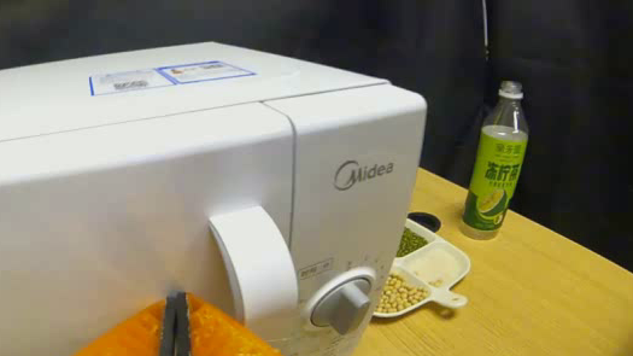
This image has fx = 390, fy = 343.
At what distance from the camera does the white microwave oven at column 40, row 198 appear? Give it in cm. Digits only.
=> 8.6
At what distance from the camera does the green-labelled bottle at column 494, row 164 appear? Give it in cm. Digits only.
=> 40.5
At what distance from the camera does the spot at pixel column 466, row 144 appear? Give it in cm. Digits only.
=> 82.1
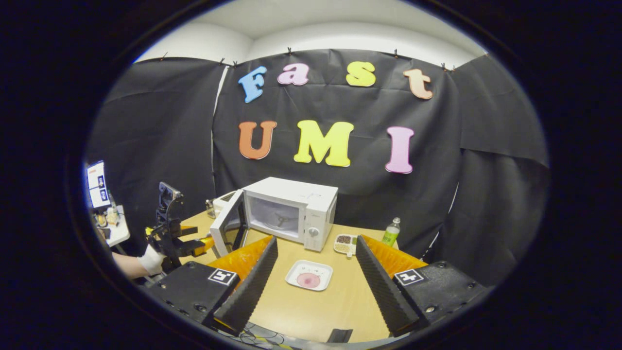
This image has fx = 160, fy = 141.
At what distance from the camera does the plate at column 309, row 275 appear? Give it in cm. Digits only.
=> 47.1
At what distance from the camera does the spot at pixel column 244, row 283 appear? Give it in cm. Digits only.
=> 6.5
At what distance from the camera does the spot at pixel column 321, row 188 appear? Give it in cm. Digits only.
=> 81.4
